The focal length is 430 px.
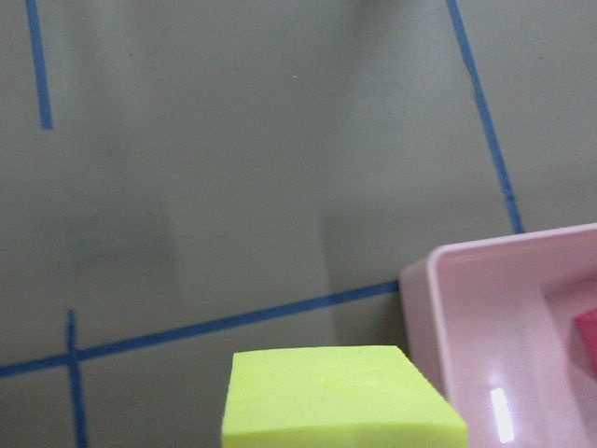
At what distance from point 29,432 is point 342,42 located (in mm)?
434

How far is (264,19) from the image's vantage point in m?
0.414

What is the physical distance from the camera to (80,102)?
1.280 ft

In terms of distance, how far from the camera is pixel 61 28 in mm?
400

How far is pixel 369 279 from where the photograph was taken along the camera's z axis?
15.00 inches

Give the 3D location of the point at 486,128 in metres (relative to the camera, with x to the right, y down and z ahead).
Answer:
(0.178, -0.093, 0.411)

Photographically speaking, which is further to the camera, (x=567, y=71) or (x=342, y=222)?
(x=567, y=71)

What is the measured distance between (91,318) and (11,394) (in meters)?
0.085

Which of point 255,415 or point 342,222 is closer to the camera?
point 255,415

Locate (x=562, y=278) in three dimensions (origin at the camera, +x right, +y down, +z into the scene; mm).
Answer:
(237, 47, 390)

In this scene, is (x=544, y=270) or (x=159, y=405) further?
(x=544, y=270)

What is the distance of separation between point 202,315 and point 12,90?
0.266 meters

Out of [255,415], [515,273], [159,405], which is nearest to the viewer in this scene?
[255,415]

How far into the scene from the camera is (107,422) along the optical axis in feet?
1.151

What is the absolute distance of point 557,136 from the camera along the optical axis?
414 millimetres

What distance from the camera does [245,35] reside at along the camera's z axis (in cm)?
41.1

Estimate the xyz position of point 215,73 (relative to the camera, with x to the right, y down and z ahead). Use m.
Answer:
(-0.078, -0.142, 0.403)

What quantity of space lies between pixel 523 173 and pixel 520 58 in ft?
0.383

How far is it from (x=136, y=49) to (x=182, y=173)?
127 mm

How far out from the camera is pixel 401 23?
1.384 ft

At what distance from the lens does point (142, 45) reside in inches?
15.83

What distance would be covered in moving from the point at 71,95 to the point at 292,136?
20.3 cm

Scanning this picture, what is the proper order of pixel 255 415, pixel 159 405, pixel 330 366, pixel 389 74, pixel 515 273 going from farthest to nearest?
pixel 389 74, pixel 515 273, pixel 159 405, pixel 330 366, pixel 255 415
